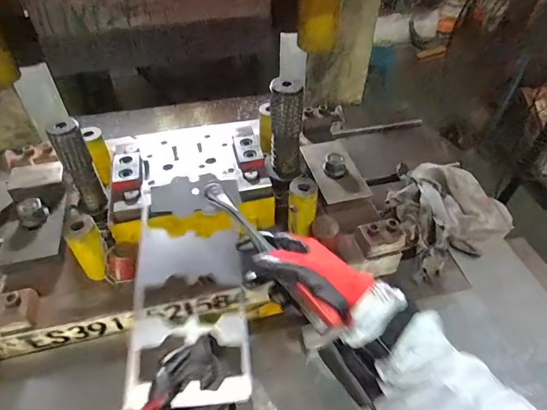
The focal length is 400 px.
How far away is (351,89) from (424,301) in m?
0.63

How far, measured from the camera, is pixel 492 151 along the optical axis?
2584 millimetres

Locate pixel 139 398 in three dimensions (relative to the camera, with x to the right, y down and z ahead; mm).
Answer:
(-128, 186, 380)

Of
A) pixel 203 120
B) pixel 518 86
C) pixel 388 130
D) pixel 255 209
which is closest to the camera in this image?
pixel 255 209

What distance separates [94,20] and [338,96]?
0.80 metres

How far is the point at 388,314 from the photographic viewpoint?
1.217 feet

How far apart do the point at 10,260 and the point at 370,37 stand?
3.021ft

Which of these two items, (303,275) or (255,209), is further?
(255,209)

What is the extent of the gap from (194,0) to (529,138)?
7.994 feet

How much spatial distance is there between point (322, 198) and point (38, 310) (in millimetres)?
435

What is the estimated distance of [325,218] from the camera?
0.58 meters

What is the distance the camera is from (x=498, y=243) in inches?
30.33

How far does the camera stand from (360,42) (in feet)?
3.32

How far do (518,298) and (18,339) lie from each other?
788 mm

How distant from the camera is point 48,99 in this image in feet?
3.61

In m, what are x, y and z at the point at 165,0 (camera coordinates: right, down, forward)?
(-0.100, -0.191, 0.369)

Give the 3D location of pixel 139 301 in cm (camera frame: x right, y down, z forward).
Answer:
(-14.8, 10.8, 44.1)

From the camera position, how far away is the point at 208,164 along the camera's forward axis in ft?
1.99

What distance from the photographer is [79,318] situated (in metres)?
0.54

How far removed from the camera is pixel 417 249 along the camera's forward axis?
74.0 cm

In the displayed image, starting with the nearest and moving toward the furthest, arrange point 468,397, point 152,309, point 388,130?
point 468,397 → point 152,309 → point 388,130

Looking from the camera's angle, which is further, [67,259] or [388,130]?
[388,130]

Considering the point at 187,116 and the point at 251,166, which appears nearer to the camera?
the point at 251,166
